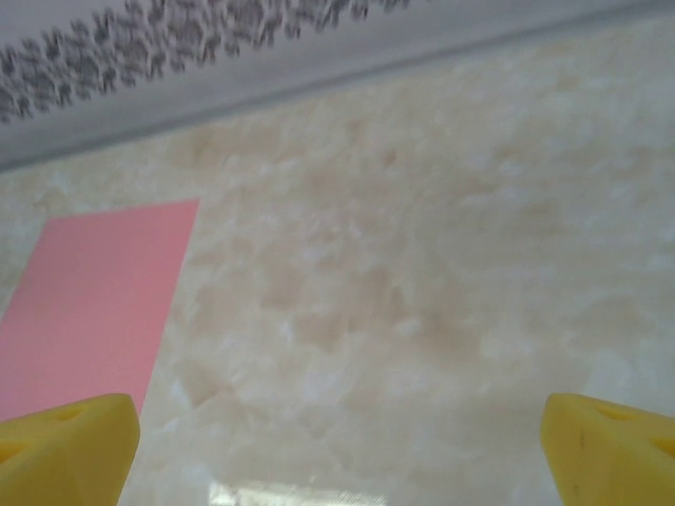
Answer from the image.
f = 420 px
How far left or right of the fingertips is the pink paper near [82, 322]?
201 mm to the left.
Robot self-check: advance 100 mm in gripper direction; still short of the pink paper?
Yes.
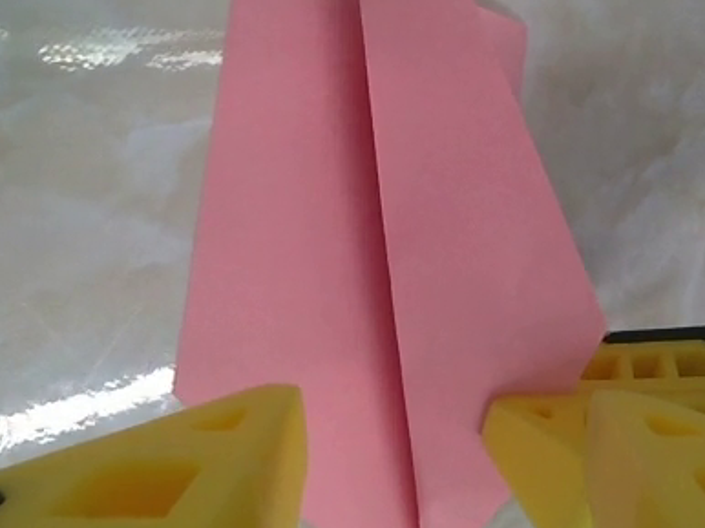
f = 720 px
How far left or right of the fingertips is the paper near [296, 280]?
36 mm to the left.
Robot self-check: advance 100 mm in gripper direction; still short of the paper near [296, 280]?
No.
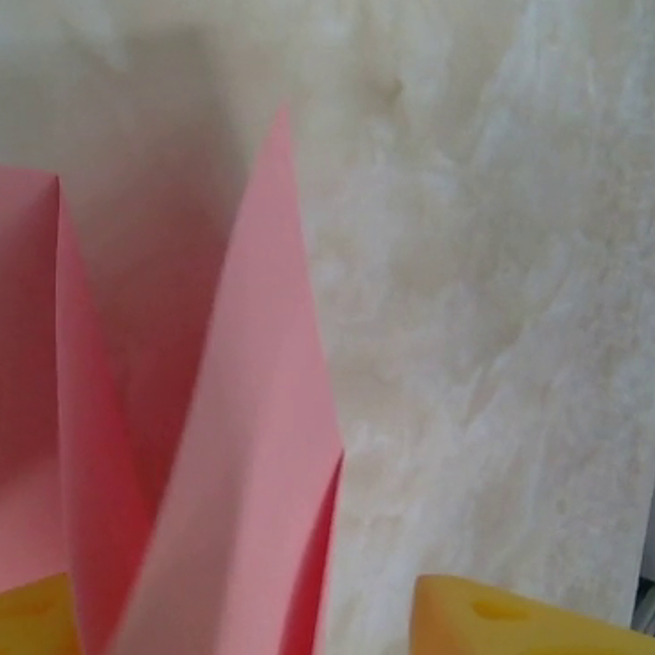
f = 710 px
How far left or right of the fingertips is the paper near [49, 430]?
35 mm to the left.
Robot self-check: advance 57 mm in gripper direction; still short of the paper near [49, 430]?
No.
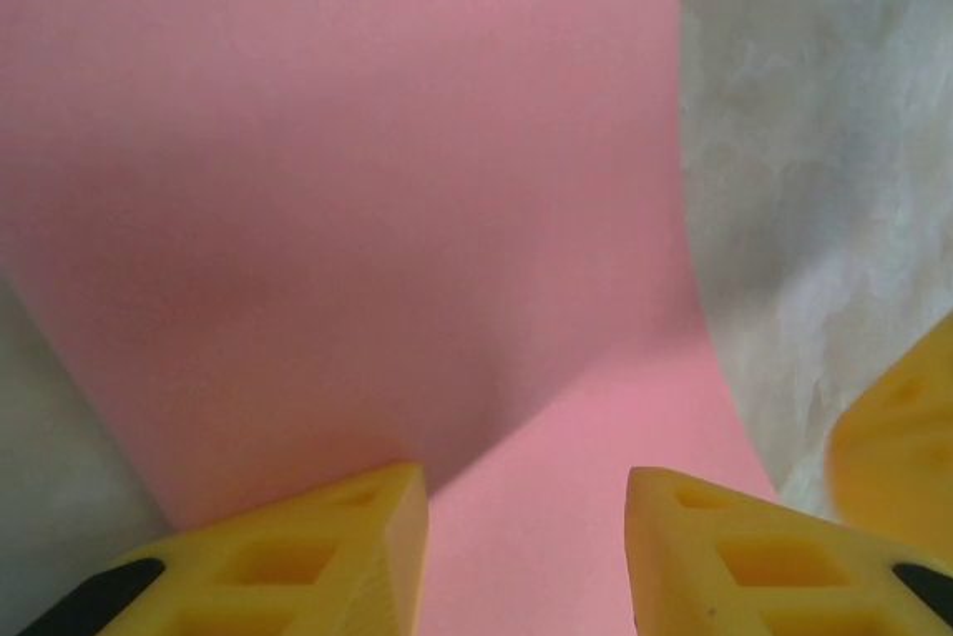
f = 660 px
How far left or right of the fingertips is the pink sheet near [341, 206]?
23 mm to the left.
